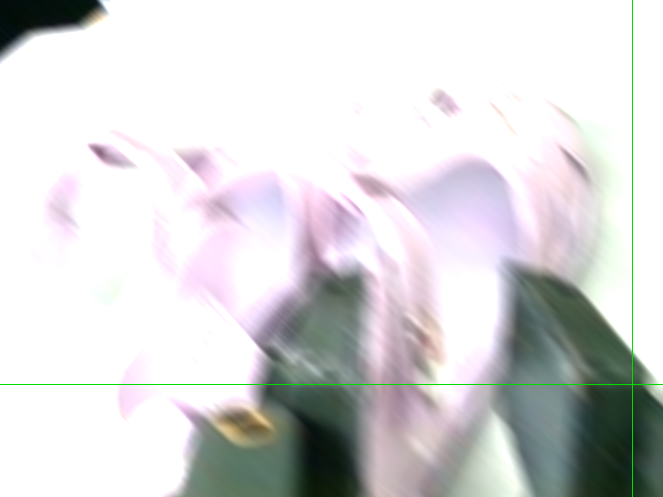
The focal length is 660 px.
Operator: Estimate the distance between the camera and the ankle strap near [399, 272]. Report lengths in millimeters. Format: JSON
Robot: {"answer_mm": 108}
